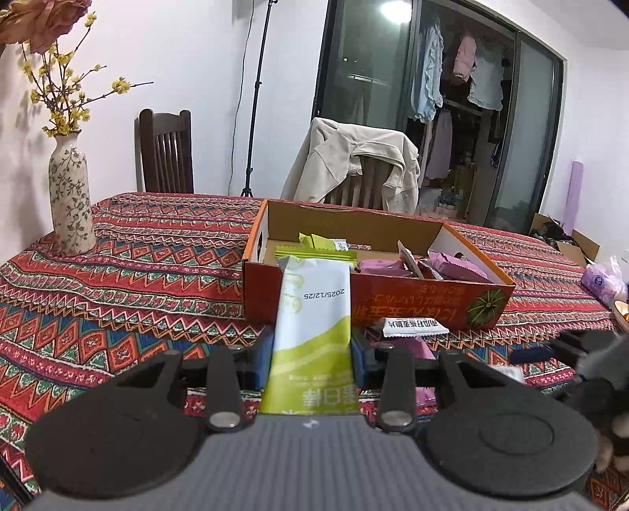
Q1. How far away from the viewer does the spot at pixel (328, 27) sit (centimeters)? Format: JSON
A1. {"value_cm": 156.9}

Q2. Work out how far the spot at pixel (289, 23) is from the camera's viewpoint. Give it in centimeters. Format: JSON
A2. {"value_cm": 144.8}

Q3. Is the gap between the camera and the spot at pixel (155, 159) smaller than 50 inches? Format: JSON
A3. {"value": true}

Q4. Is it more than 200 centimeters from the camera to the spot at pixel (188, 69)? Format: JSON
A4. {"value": false}

